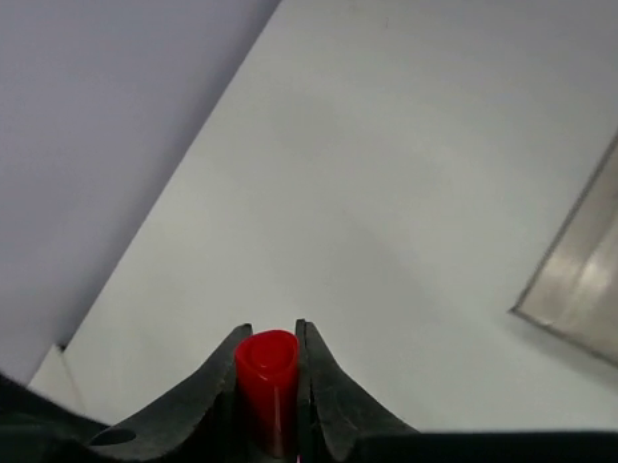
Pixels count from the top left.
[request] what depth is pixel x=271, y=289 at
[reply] It's 49.0 centimetres away.
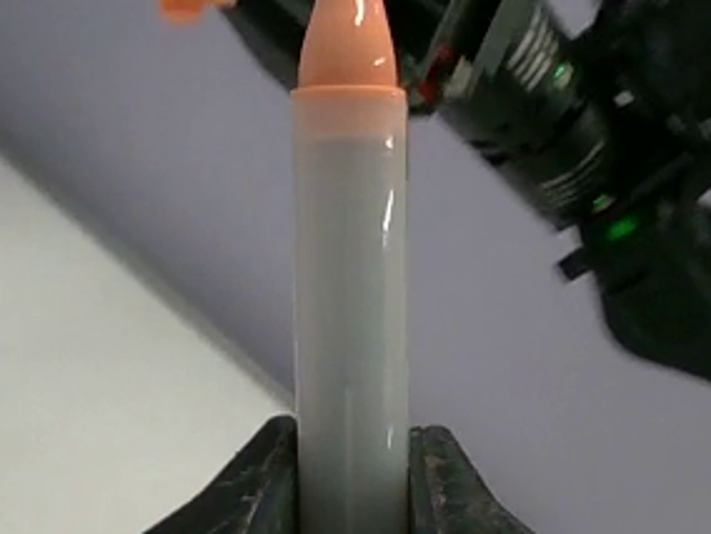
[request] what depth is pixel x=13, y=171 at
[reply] It's 87.8 centimetres away.
